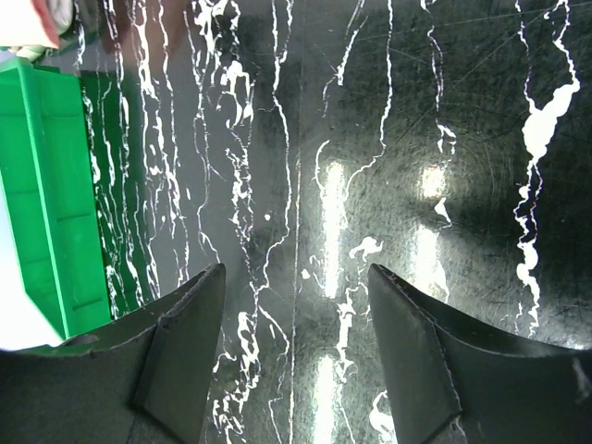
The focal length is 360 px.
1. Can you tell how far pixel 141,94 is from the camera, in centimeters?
34.3 centimeters
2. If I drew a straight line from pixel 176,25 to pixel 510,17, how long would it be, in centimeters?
24.5 centimeters
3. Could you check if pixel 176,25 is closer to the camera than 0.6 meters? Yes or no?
yes
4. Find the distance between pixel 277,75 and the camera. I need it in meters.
0.224 meters
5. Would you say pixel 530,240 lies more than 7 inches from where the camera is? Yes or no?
no
